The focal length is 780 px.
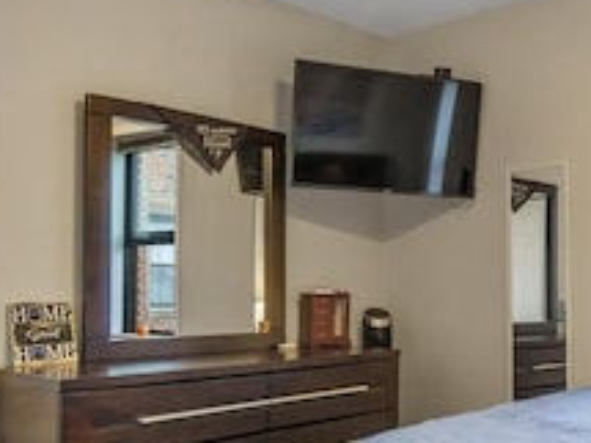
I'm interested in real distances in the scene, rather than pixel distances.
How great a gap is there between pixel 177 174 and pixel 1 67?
79 cm

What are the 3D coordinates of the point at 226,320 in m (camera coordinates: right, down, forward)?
(-0.30, 0.46, 3.67)

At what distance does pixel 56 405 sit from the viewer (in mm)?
2619

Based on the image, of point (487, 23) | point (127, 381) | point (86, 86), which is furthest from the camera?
point (487, 23)

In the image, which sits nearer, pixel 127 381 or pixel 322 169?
pixel 127 381

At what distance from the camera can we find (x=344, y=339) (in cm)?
396

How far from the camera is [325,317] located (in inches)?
154

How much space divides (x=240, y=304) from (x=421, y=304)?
106cm

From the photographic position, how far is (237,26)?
12.7 ft

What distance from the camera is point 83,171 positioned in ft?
10.7

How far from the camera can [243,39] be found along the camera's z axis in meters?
3.89

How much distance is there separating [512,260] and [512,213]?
0.77 ft

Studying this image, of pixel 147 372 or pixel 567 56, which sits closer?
pixel 147 372

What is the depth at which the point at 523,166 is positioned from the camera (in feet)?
12.4

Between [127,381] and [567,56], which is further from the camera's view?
[567,56]

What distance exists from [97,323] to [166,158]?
0.77 m

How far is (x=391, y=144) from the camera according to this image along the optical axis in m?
3.84

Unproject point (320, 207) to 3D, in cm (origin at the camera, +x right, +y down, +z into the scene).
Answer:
(15, -6, 413)

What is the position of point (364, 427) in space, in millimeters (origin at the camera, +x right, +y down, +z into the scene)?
(323, 950, 3531)

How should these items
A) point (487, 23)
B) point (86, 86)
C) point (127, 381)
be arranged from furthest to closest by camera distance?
point (487, 23) → point (86, 86) → point (127, 381)

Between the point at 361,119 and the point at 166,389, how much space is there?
1.65 meters

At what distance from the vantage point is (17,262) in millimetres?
3114

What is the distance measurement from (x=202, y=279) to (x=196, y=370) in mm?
700
